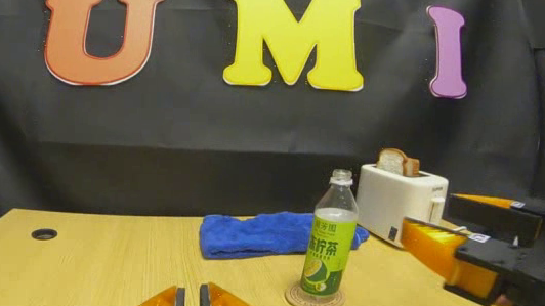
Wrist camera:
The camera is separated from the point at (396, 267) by 0.53 metres.
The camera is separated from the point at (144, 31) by 0.66 metres.
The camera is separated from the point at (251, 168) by 0.72 metres.
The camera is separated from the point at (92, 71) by 0.63 metres.
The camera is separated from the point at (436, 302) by 0.40 metres.
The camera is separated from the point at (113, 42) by 0.64 metres.
